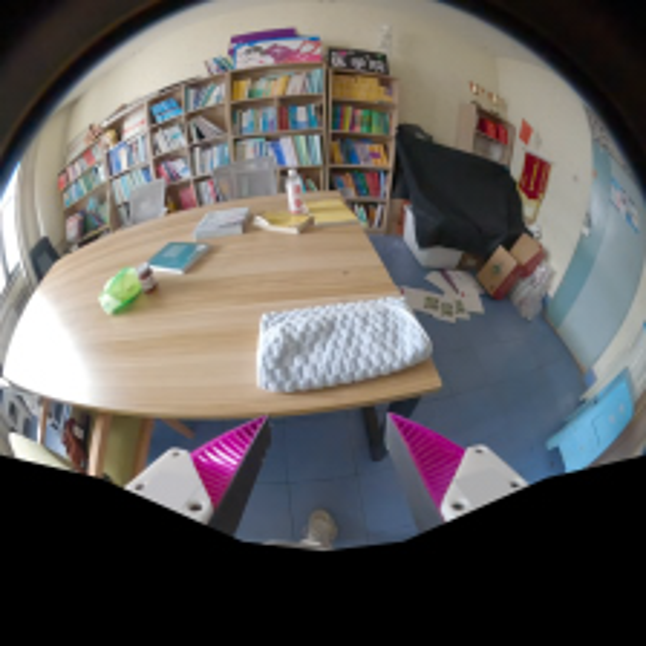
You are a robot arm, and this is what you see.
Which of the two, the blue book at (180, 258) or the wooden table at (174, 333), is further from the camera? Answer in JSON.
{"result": "blue book"}
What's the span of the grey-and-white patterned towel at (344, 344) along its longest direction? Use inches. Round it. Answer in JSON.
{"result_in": 13}
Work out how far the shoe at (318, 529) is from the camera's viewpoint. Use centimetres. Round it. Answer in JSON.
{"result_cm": 67}
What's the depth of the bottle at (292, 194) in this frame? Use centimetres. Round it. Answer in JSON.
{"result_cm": 94}
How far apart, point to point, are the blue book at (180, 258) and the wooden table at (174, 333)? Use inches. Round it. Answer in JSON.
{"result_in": 14}
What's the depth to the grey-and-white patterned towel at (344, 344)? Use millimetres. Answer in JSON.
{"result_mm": 499}
